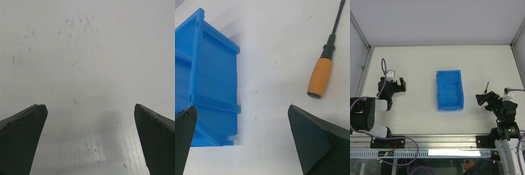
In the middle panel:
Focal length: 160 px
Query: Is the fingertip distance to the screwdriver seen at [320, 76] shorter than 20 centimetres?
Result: Yes
